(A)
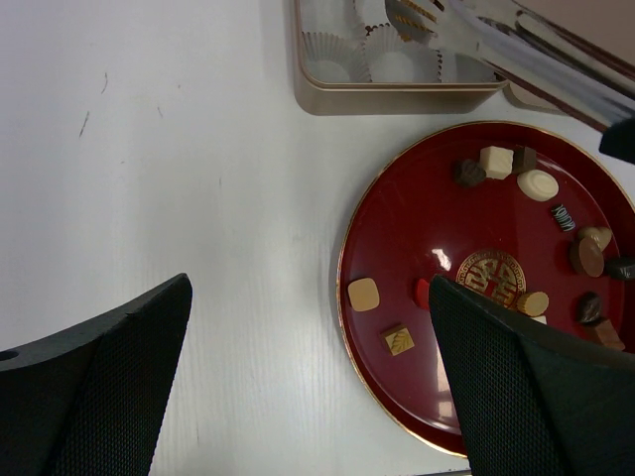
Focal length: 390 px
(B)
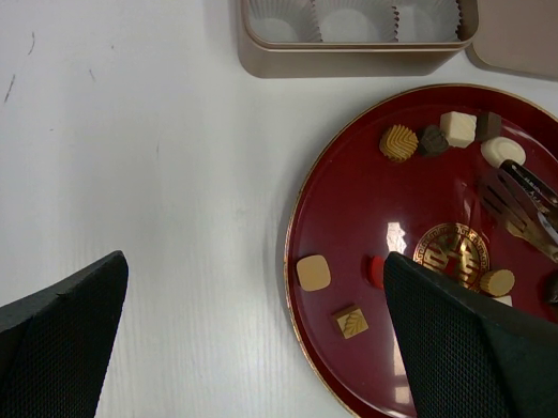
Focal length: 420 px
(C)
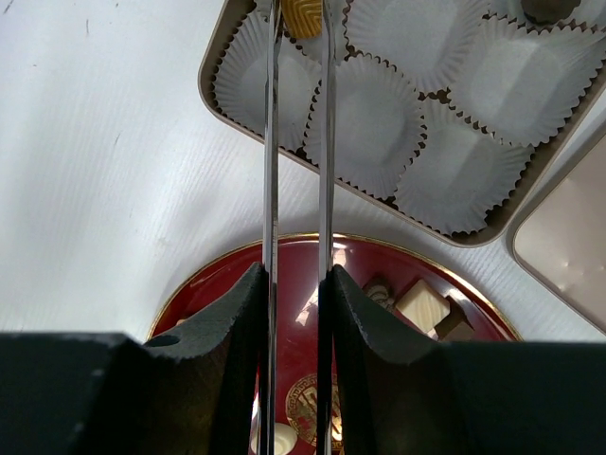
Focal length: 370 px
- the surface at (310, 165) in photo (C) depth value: 0.197 m
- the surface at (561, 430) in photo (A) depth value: 0.072 m
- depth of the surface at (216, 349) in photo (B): 0.336 m
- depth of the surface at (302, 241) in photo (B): 0.347 m
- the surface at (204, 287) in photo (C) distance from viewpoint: 0.283 m
